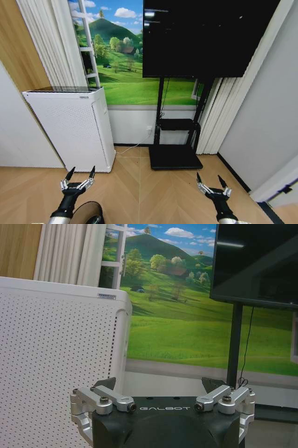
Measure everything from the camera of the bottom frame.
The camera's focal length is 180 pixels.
sensor-to-tall white perforated appliance seen at (56, 364) distance:
665 mm
true distance the spot at pixel (21, 327) to the spot at pixel (149, 285):
773 mm
the spot at pixel (149, 285) camera range:
1202 mm
the spot at pixel (37, 271) depth value:
1050 mm
